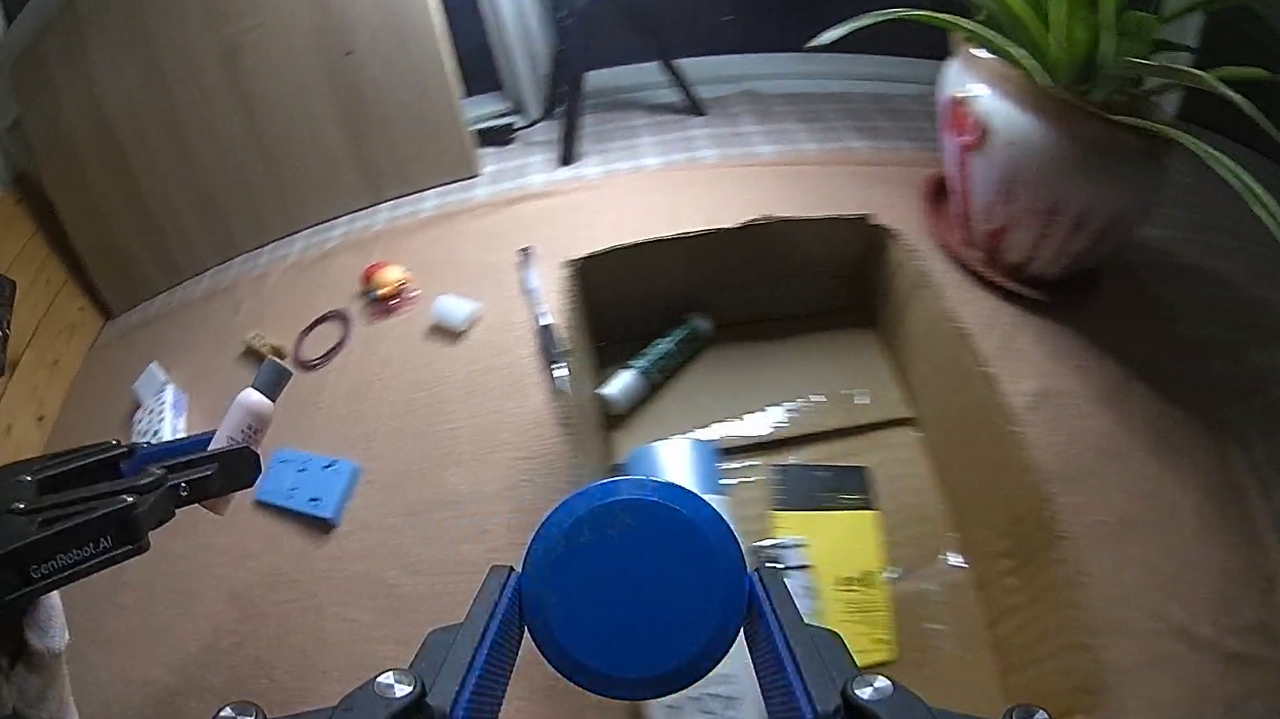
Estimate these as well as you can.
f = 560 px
Input: Measure the width of the blue disc from the image. Tell me briefly.
Output: Close to 1.8 inches.
Input: Quick check: how far is the blue disc seen at column 636, row 577 from the cardboard box seen at column 836, row 354? Tell me briefly.
Output: My estimate is 8.4 inches.
Input: Can you tell me which is farther away, the soft tan cloth seen at column 271, row 609 or the potted plant? Tell me briefly.
Output: The soft tan cloth is more distant.
Input: Which sits further from the lens, the cardboard box or the blue disc? Tell me briefly.
Output: That would be the cardboard box.
